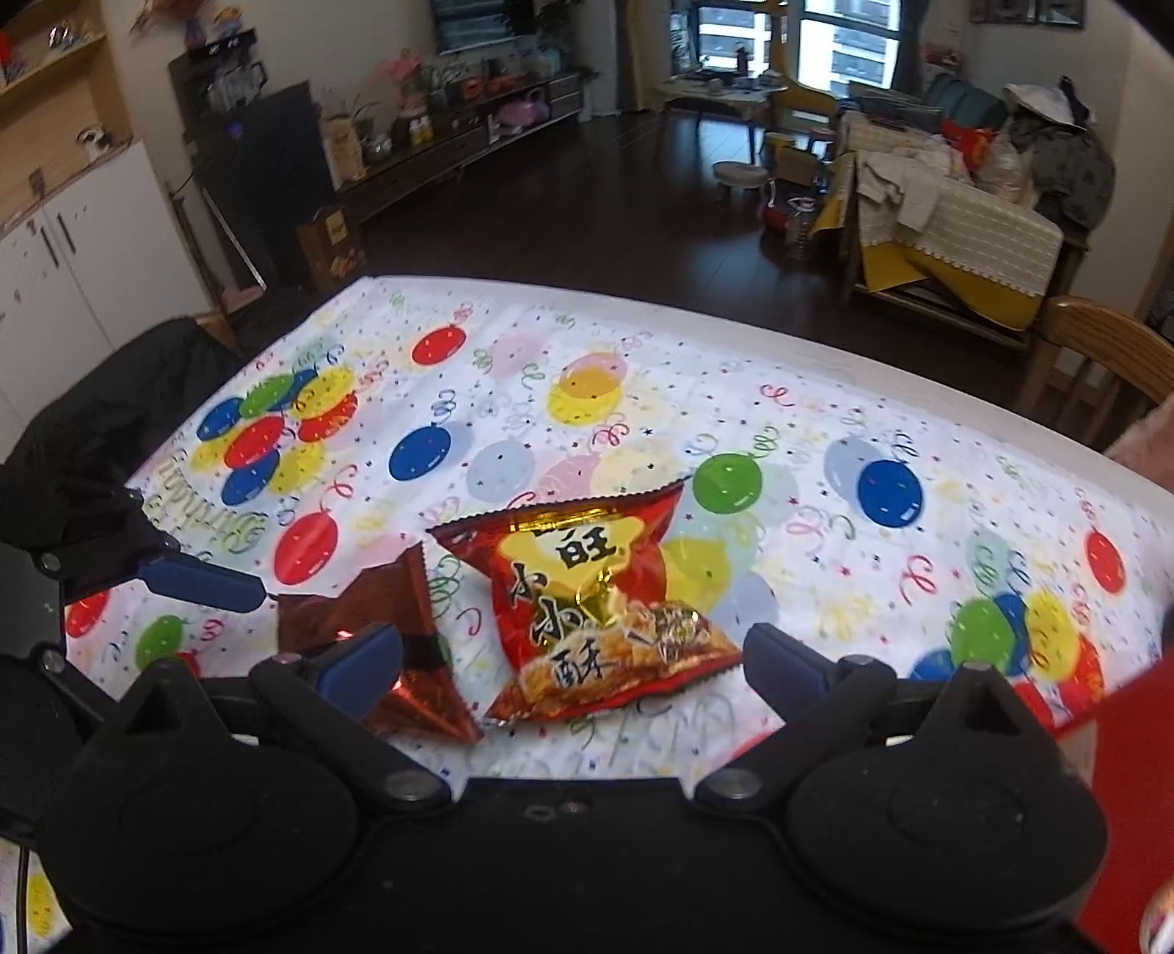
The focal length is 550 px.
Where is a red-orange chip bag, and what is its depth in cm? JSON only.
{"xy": [593, 637], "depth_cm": 18.3}
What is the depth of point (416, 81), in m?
2.223
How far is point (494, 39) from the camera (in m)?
2.647
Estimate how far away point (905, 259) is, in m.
1.402
